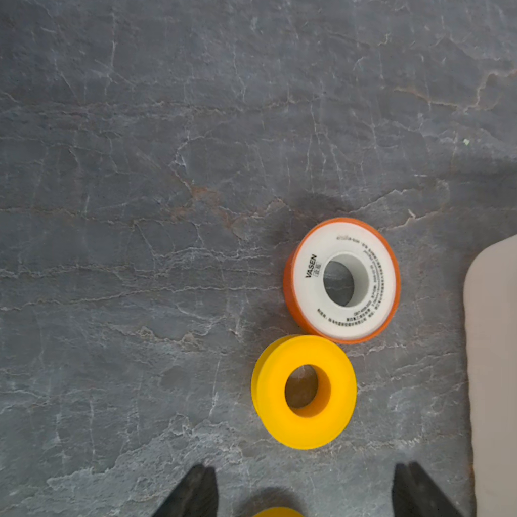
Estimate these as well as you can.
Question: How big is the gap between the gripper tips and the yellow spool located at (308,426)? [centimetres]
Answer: It's 9.4 centimetres.

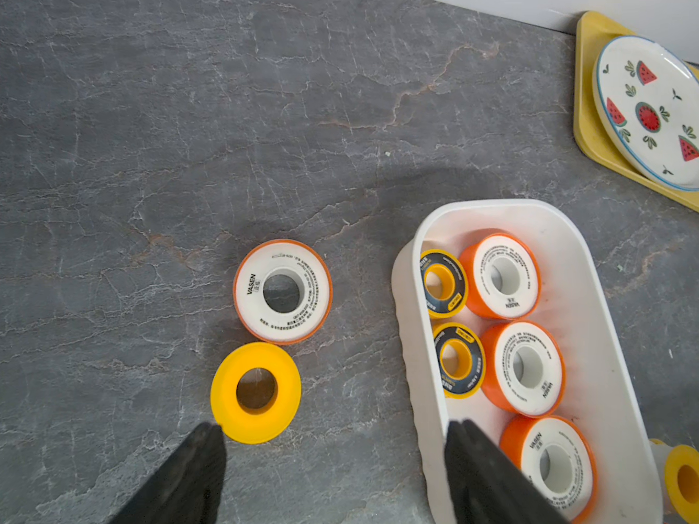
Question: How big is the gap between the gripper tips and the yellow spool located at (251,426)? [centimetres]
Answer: It's 15.2 centimetres.

